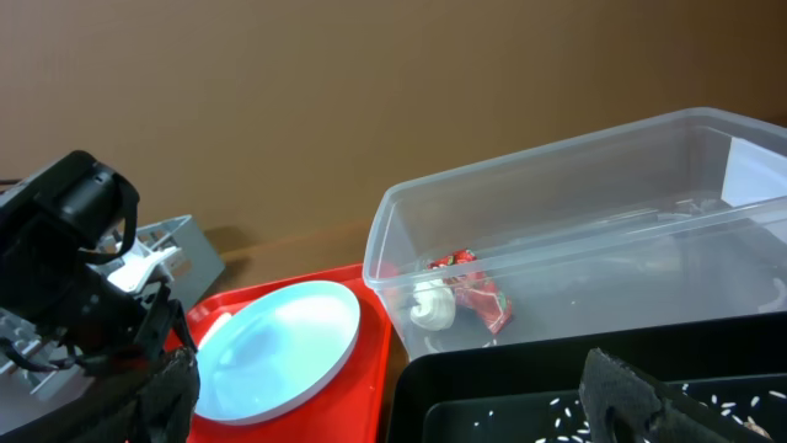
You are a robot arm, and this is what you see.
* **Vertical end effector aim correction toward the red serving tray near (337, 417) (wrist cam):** down
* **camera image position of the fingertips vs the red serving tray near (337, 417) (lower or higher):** higher
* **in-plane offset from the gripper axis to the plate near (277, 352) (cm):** left 11.8; down 22.4
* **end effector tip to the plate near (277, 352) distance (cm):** 35.2
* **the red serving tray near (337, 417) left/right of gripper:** left
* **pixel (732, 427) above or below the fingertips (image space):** below
